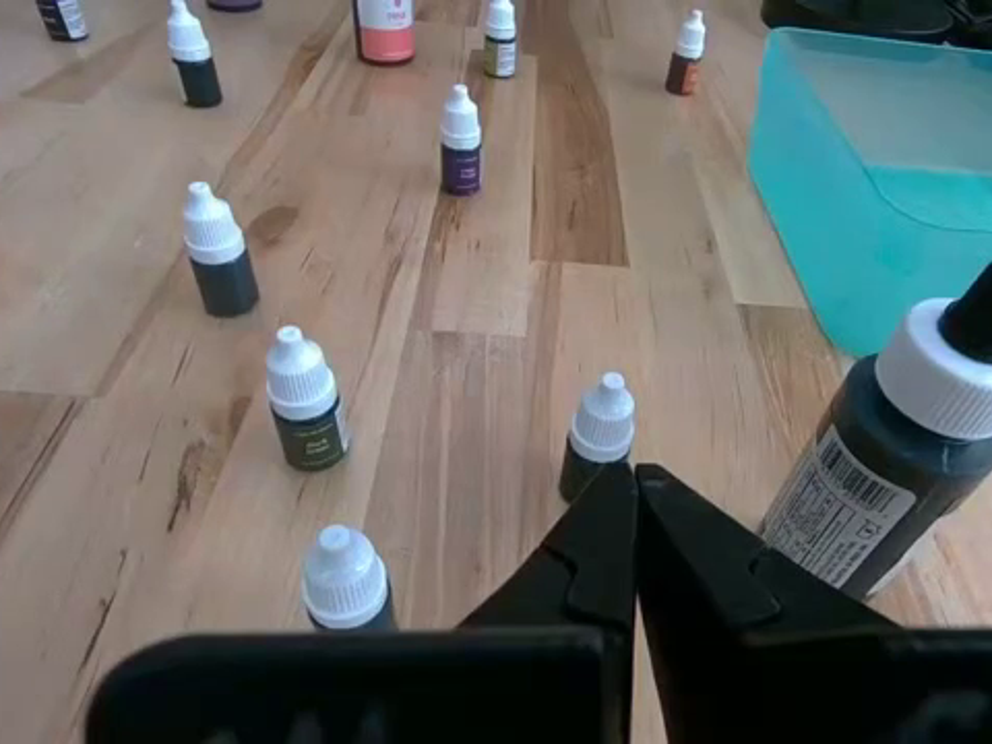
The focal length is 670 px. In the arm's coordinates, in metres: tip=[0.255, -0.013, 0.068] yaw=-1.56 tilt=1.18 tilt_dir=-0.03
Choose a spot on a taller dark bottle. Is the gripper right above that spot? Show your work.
Taller dark bottle: at (910, 443)
Where the gripper would land: (580, 692)
Gap right in the picture ≈ 0.057 m
Gap up in the picture ≈ 0.020 m
Picture right, in the arm's axes = (cos(yaw), sin(yaw)) = (cos(-1.56), sin(-1.56)) = (0.011, -1.000)
Picture up, in the arm's axes = (-sin(yaw), cos(yaw)) = (1.000, 0.011)
Move = gap right × picture right + gap up × picture up = 0.057 × (0.011, -1.000) + 0.020 × (1.000, 0.011) = (0.021, -0.057) m
Target = tip + move = (0.255, -0.013) + (0.021, -0.057) = (0.276, -0.070) m
Length of the move = √(0.021² + (-0.057)²) = 0.061 m
Lined up (within 0.02 m)? 0.061 ≥ 0.02, so no
